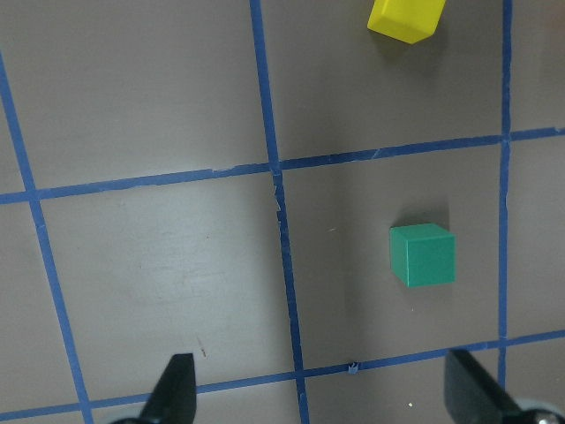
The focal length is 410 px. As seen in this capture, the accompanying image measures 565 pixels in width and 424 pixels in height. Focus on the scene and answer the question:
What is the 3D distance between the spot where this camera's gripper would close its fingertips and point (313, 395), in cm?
34.8

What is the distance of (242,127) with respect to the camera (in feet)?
1.311

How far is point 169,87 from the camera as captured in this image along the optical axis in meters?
0.385

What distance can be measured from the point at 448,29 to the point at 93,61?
337 mm

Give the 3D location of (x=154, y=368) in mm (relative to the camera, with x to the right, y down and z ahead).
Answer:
(-143, 170, 449)

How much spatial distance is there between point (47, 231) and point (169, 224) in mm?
119

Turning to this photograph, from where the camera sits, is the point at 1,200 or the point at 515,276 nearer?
the point at 1,200

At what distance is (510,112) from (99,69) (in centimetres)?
40.6

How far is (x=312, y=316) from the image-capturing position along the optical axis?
0.451 meters

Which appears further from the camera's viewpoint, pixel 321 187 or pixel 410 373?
pixel 410 373

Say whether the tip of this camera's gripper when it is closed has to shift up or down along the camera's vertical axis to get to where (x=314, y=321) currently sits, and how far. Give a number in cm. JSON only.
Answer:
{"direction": "down", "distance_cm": 6.1}

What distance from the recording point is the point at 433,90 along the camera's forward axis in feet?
1.336

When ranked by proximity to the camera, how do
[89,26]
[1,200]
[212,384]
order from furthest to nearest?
1. [212,384]
2. [1,200]
3. [89,26]

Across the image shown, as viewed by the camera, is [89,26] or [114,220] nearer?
[89,26]

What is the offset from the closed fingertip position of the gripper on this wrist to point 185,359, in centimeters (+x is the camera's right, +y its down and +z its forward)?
(-4.6, -0.8, -2.1)

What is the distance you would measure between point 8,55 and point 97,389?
1.145 ft

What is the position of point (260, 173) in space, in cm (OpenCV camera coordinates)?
(-2.4, -4.0, 41.1)

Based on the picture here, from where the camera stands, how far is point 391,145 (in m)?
0.416

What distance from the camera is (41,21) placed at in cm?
36.4

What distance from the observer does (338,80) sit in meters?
0.397

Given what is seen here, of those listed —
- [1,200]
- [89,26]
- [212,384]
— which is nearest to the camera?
[89,26]

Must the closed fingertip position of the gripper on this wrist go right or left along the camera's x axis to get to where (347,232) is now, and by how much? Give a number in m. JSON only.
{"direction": "right", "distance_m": 0.054}

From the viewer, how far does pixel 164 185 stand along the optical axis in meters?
0.405

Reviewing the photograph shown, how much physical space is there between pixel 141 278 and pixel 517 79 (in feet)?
1.423

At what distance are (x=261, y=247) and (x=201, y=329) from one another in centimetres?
11.3

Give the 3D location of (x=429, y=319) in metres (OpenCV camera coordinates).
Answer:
(0.164, 0.120, 0.463)

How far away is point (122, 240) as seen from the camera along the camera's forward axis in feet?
1.358
